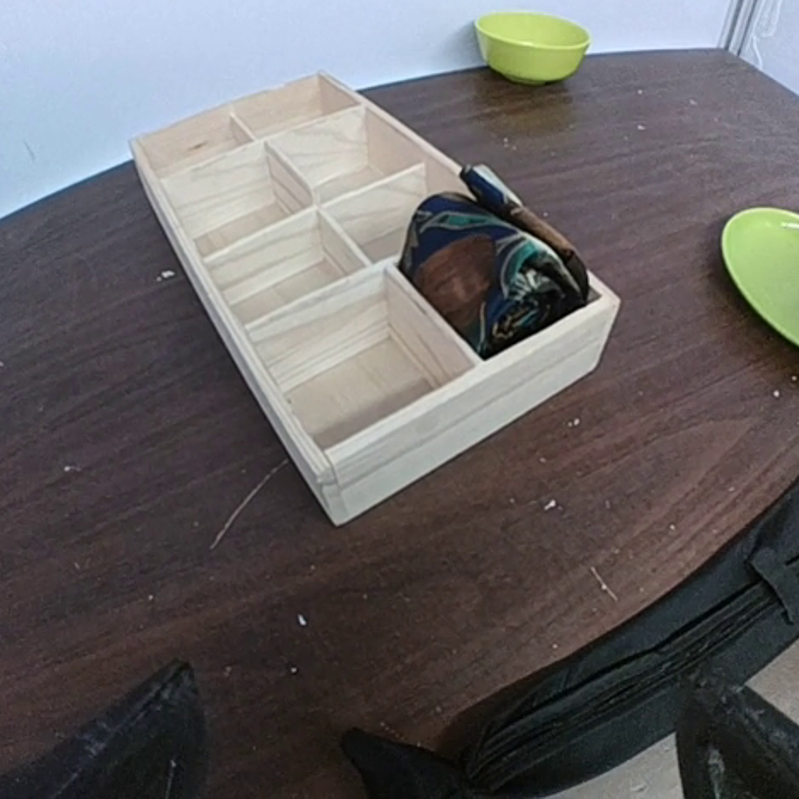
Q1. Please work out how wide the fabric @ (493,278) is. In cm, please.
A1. ~5.1 cm

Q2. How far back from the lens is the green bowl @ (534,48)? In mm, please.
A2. ~441 mm

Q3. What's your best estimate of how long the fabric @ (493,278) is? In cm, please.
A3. ~7.8 cm

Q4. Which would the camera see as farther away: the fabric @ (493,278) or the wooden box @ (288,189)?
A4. the wooden box

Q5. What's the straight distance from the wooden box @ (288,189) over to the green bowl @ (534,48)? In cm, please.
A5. ~27.8 cm

